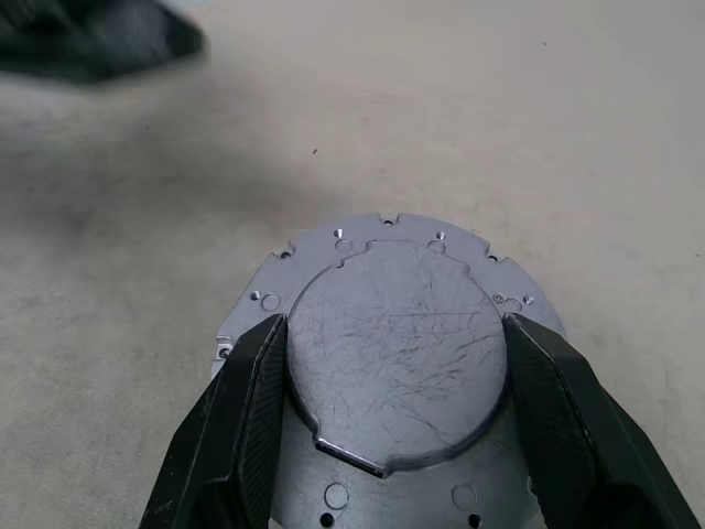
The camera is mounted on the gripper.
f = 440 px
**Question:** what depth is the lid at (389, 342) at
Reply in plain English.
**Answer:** The camera is separated from the lid at (389, 342) by 9.7 cm.

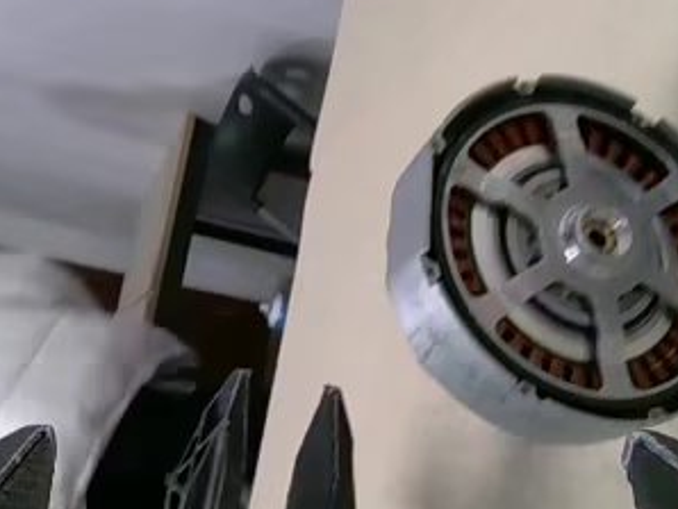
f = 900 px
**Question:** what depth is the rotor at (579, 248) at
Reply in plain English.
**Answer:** The camera is separated from the rotor at (579, 248) by 20.7 cm.

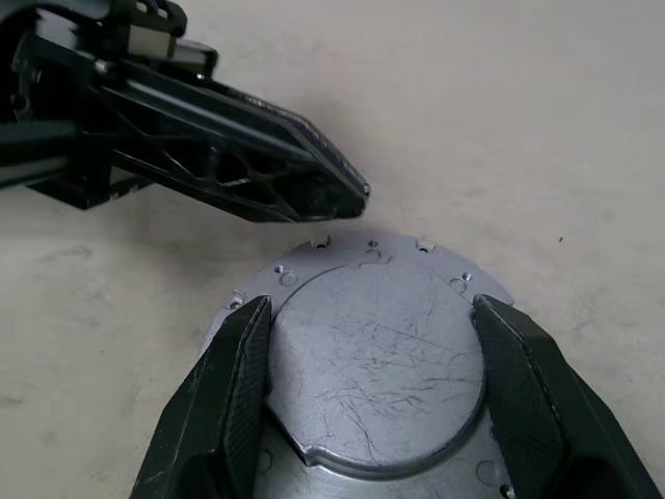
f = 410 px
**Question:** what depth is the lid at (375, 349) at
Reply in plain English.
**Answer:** The camera is separated from the lid at (375, 349) by 9.8 cm.

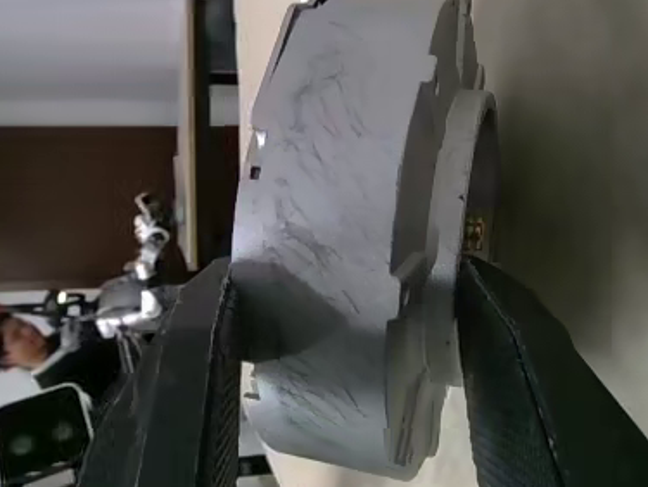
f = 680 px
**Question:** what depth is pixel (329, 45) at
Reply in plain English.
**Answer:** The camera is separated from pixel (329, 45) by 9.8 cm.

